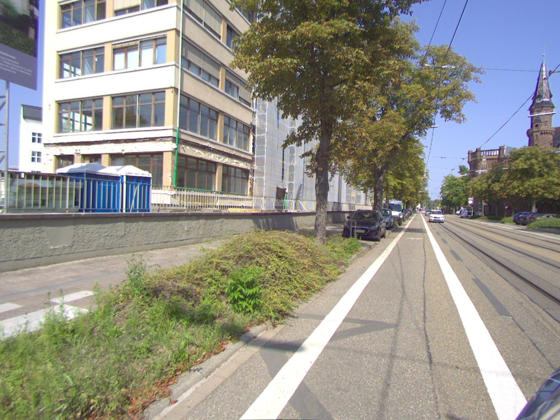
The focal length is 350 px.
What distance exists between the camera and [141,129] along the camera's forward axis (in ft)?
79.7

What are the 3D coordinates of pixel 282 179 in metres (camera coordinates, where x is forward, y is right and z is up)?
(37.99, 0.26, 3.26)

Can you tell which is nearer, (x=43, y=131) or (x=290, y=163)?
(x=43, y=131)

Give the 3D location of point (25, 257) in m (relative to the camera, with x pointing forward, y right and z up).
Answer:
(6.36, -4.65, -0.84)

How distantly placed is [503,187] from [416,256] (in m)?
57.9

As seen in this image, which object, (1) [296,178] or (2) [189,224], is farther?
(1) [296,178]

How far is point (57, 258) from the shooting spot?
6.95m

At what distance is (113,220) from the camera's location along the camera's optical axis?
813 cm

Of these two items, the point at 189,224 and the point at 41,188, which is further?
the point at 189,224

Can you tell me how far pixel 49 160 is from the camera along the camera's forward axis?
28106mm

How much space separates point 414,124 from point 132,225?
56.2ft

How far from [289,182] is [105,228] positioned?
115 feet

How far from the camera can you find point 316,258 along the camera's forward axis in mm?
7419

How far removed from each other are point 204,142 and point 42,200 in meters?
19.2

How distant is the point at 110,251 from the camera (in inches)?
318

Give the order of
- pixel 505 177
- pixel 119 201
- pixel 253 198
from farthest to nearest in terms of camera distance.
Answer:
pixel 505 177
pixel 253 198
pixel 119 201

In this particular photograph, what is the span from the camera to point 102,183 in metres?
8.11

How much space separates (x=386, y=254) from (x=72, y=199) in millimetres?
9252

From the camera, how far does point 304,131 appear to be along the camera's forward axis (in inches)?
407

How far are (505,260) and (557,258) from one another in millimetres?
2231

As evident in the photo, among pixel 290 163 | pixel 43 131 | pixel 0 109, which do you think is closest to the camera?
pixel 0 109

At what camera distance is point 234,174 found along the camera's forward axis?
3181 centimetres

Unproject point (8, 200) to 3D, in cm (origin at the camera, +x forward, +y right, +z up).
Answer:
(656, -512, 19)
